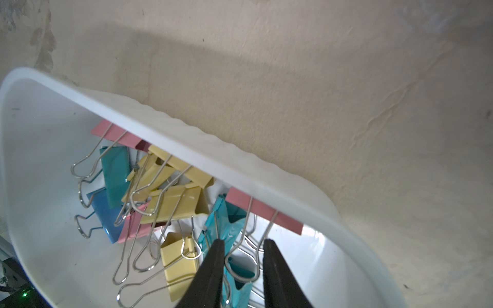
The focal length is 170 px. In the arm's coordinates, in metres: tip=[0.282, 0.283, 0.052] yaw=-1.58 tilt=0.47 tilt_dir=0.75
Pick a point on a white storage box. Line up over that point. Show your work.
White storage box: pixel (50, 112)
Spot straight below the gripper: (262, 215)
Error right in the picture ≈ -0.156 m
Error up in the picture ≈ 0.072 m
Picture right, in the arm's axes = (cos(yaw), sin(yaw)) = (cos(-1.58), sin(-1.58)) = (-0.009, -1.000)
Picture up, in the arm's axes = (-sin(yaw), cos(yaw)) = (1.000, -0.009)
Move = error right × picture right + error up × picture up = -0.156 × (-0.009, -1.000) + 0.072 × (1.000, -0.009) = (0.073, 0.155) m
Target = tip + move = (0.282, 0.283) + (0.073, 0.155) = (0.355, 0.438) m
Distance to move = √(0.073² + 0.155²) = 0.171 m
Already lined up (within 0.02 m)? 0.171 ≥ 0.02, so no
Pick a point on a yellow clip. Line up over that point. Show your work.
Yellow clip: pixel (196, 174)
Spot straight below the gripper: (262, 215)
Error right in the picture ≈ -0.044 m
Error up in the picture ≈ 0.031 m
Picture right, in the arm's axes = (cos(yaw), sin(yaw)) = (cos(-1.58), sin(-1.58)) = (-0.009, -1.000)
Picture up, in the arm's axes = (-sin(yaw), cos(yaw)) = (1.000, -0.009)
Move = error right × picture right + error up × picture up = -0.044 × (-0.009, -1.000) + 0.031 × (1.000, -0.009) = (0.031, 0.044) m
Target = tip + move = (0.282, 0.283) + (0.031, 0.044) = (0.313, 0.327) m
Distance to move = √(0.031² + 0.044²) = 0.054 m
Already lined up (within 0.02 m)? 0.054 ≥ 0.02, so no
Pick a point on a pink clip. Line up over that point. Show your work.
Pink clip: pixel (129, 140)
Spot straight below the gripper: (262, 215)
Error right in the picture ≈ -0.105 m
Error up in the picture ≈ 0.052 m
Picture right, in the arm's axes = (cos(yaw), sin(yaw)) = (cos(-1.58), sin(-1.58)) = (-0.009, -1.000)
Picture up, in the arm's axes = (-sin(yaw), cos(yaw)) = (1.000, -0.009)
Move = error right × picture right + error up × picture up = -0.105 × (-0.009, -1.000) + 0.052 × (1.000, -0.009) = (0.053, 0.105) m
Target = tip + move = (0.282, 0.283) + (0.053, 0.105) = (0.335, 0.388) m
Distance to move = √(0.053² + 0.105²) = 0.118 m
Already lined up (within 0.02 m)? 0.118 ≥ 0.02, so no
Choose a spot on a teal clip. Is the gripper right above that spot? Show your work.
Teal clip: pixel (115, 161)
Spot straight below the gripper: (262, 215)
Error right in the picture ≈ -0.129 m
Error up in the picture ≈ 0.035 m
Picture right, in the arm's axes = (cos(yaw), sin(yaw)) = (cos(-1.58), sin(-1.58)) = (-0.009, -1.000)
Picture up, in the arm's axes = (-sin(yaw), cos(yaw)) = (1.000, -0.009)
Move = error right × picture right + error up × picture up = -0.129 × (-0.009, -1.000) + 0.035 × (1.000, -0.009) = (0.036, 0.129) m
Target = tip + move = (0.282, 0.283) + (0.036, 0.129) = (0.318, 0.412) m
Distance to move = √(0.036² + 0.129²) = 0.134 m
Lined up (within 0.02 m)? 0.134 ≥ 0.02, so no
